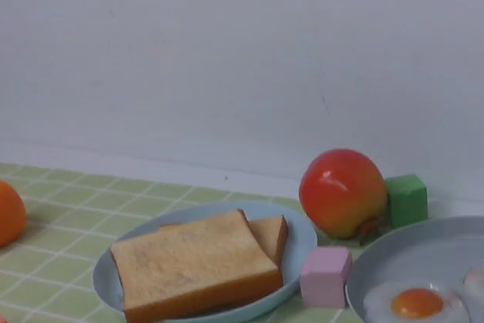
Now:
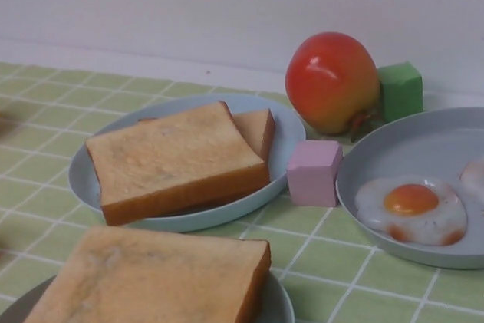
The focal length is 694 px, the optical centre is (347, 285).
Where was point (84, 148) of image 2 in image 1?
[109, 252]
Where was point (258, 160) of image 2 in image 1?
[272, 266]
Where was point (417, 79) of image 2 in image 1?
[422, 189]
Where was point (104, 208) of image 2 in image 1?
[126, 311]
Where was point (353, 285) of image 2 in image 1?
out of view
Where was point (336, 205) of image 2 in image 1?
[345, 307]
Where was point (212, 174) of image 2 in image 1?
[229, 278]
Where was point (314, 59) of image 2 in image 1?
[326, 173]
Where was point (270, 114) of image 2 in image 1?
[284, 220]
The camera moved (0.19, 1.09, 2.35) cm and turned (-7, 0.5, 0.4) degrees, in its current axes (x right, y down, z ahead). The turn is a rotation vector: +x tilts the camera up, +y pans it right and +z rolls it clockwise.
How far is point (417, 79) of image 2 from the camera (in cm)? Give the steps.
In image 1: (422, 189)
Lens distortion: small
Without the rotation = (422, 189) rotated by (7, -0.5, -0.4) degrees = (417, 100)
Parallax in y = 100 − 79 = 21 px
Pixels from centre = 100 − 285 = -185 px
Depth = (focal length × move down − pixels from centre × move ahead) / parallax = (694 × 1.09 − (-185) × 2.35) / 21 = (756.46 − (-434.75)) / 21 = 1191.21 / 21 = 56.7 cm
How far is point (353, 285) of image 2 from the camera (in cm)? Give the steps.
In image 1: out of view, so can't triangulate
Depth by eye ≈ 44.4 cm
